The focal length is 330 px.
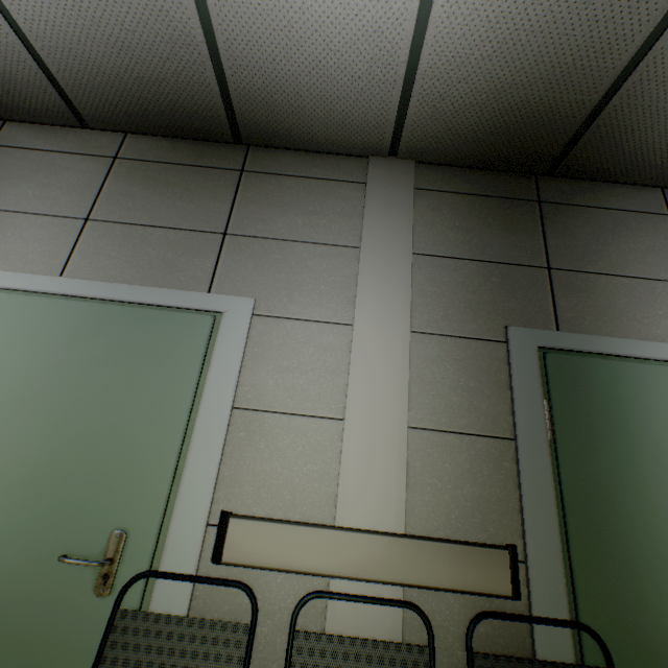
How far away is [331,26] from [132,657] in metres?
2.68

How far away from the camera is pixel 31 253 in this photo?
1.86m

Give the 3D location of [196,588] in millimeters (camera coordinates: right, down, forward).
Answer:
(-546, 1011, 1328)

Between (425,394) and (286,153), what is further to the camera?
(286,153)

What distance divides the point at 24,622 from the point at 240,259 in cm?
175

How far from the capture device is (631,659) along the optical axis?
1268 millimetres

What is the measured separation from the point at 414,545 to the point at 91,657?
4.15 ft

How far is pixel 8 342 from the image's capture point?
164 centimetres

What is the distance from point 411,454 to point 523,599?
68 centimetres

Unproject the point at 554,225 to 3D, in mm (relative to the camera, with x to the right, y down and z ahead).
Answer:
(1339, -655, 2025)

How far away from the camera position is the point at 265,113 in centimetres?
196

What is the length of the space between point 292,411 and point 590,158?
7.49 feet

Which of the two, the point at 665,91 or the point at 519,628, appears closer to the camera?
the point at 519,628

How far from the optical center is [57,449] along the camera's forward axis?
1.47 m

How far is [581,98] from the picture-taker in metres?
1.71

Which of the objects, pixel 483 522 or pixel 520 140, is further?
pixel 520 140

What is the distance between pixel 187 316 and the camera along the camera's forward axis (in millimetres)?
1716

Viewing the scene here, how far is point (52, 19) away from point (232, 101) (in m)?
0.86

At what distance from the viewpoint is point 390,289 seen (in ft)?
5.92

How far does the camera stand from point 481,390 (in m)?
1.65

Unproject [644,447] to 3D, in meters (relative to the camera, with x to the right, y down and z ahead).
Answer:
(1.44, 0.53, 1.55)
